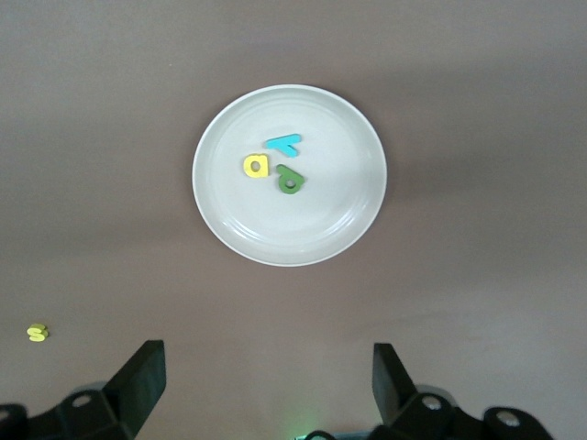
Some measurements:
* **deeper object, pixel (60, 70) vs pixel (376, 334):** pixel (376, 334)
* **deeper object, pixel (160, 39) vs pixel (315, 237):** pixel (315, 237)
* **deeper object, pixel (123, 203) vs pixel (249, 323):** pixel (249, 323)
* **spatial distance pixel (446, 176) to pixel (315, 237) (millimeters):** 161
